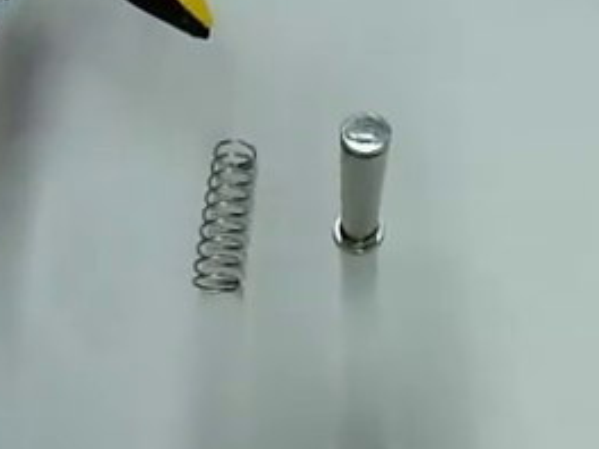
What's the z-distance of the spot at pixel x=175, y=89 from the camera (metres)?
0.207 m
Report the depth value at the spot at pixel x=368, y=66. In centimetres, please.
20.6 cm
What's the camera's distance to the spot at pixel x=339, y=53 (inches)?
8.3 in
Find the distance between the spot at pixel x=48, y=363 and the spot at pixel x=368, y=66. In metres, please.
0.176 m
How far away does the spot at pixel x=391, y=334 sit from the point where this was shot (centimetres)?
14.9 cm
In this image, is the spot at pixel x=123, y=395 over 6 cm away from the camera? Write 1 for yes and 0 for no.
1
